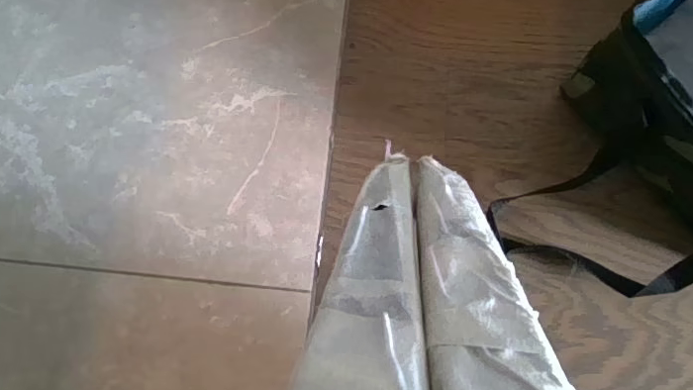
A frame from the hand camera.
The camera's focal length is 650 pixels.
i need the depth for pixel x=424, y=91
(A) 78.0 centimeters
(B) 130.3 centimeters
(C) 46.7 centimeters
(A) 78.0 centimeters
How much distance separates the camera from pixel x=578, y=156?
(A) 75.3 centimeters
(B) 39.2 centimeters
(A) 75.3 centimeters
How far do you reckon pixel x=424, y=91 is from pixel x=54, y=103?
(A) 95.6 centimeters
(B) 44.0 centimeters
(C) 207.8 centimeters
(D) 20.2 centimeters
(B) 44.0 centimeters
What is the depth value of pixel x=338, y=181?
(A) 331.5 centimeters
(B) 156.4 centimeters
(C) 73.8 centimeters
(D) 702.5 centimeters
(C) 73.8 centimeters
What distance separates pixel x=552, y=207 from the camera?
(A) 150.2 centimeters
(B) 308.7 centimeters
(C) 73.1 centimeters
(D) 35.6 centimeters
(C) 73.1 centimeters
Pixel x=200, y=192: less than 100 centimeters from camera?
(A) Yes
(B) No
(A) Yes
